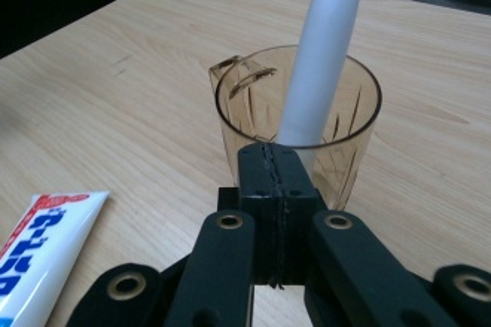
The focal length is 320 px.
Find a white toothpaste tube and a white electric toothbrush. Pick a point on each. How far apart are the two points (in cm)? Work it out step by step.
White toothpaste tube: pixel (30, 260), depth ≈ 18.9 cm
White electric toothbrush: pixel (317, 60), depth ≈ 15.5 cm
Offset in the image plane ≈ 19.4 cm
Depth offset = 18.9 - 15.5 = 3.4 cm
Straight-line distance = √(offset in the image plane² + depth offset²) = √(19.4² + 3.4²) = 19.7 cm
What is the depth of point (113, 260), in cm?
21.3
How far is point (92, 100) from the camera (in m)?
0.329
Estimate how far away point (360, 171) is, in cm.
23.8
